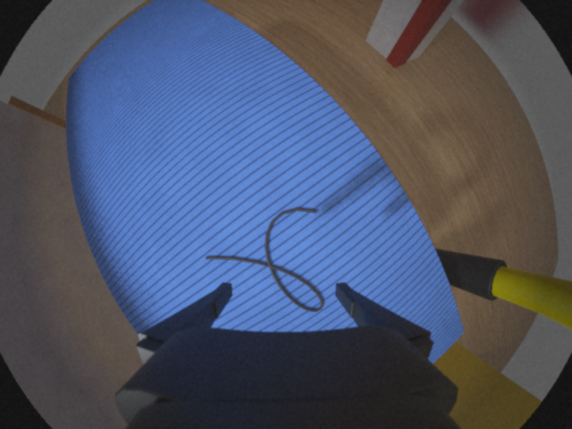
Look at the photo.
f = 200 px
does the point at (x=117, y=226) fall within 170 mm of gripper tips
True or false? false
Need the left-right offset of the point at (x=136, y=229) wrt the fingertips. Roughly is fine. Reply in plain English. 229 mm to the left, more or less.
Move the jaws to point at the point at (x=295, y=203): how far each way? Roughly is fine. Reply in plain English. 15 mm to the right and 73 mm up should do it.
fingertips to the point at (x=136, y=229), forward component along the approach axis only? Roughly is fine. Reply in plain English. The point at (x=136, y=229): 112 mm.
distance camera the point at (x=295, y=203)
Roughly is fine. Reply in plain English. The camera is 246 mm from the point at (x=295, y=203).
